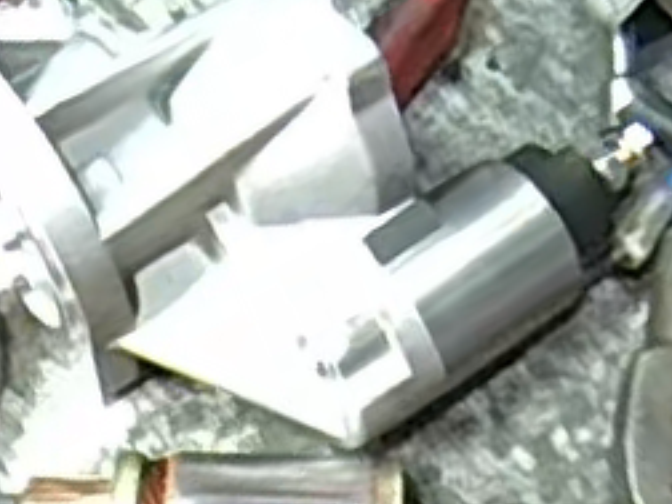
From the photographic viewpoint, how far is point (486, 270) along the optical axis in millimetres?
436

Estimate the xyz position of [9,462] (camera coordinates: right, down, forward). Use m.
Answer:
(-0.102, 0.066, 0.468)

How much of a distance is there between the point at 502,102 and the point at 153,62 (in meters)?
0.140

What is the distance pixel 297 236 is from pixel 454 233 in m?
0.046

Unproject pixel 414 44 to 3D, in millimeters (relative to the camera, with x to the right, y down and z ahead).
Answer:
(26, -70, 506)

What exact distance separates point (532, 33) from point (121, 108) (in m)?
0.167

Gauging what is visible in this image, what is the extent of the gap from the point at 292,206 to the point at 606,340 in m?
0.120

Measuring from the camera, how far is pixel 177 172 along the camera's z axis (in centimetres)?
41.9

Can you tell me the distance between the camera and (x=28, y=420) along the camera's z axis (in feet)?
1.551

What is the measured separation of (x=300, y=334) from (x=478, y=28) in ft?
0.509

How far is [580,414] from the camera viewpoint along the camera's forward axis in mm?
474

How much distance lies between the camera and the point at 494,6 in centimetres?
53.1

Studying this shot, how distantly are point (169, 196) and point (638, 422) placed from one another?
0.495ft

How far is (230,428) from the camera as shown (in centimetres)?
47.2

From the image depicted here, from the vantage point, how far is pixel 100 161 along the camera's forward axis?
41.8 centimetres

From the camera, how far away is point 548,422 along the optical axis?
1.554ft

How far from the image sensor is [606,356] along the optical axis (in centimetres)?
48.0

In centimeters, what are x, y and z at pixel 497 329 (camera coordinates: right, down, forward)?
(4.7, 2.2, 44.2)
